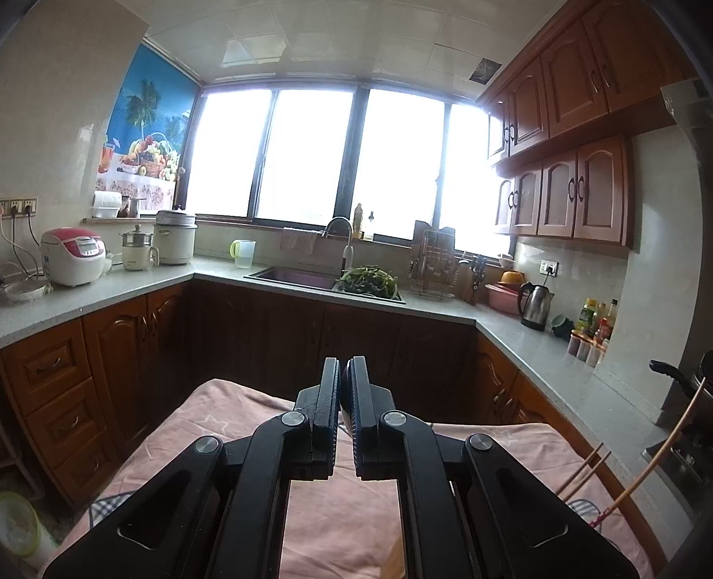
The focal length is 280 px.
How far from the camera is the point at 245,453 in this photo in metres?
0.065

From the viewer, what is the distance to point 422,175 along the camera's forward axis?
1887 millimetres

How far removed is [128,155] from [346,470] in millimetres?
2010

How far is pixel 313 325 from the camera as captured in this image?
4.262ft

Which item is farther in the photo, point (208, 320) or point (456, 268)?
point (456, 268)

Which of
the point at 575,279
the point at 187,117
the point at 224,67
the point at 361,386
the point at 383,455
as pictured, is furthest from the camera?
the point at 187,117

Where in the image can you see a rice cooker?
[75,255]

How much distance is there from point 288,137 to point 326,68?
2.085ft

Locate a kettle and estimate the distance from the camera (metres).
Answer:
(534, 305), 1.260 metres

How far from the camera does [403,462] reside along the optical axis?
0.065 metres

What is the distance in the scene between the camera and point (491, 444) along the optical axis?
63mm

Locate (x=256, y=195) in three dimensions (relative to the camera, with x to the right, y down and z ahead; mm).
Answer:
(-741, -712, 1930)

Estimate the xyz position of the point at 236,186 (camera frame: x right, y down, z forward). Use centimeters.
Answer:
(-91.7, -80.3, 192.9)

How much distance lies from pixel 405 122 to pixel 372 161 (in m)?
0.415

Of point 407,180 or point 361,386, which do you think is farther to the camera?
point 407,180

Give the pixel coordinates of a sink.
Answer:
(300,277)

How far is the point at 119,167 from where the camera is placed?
3.782 feet

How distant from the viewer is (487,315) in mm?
1372

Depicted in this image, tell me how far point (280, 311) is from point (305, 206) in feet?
3.194

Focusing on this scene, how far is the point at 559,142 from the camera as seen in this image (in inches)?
34.09
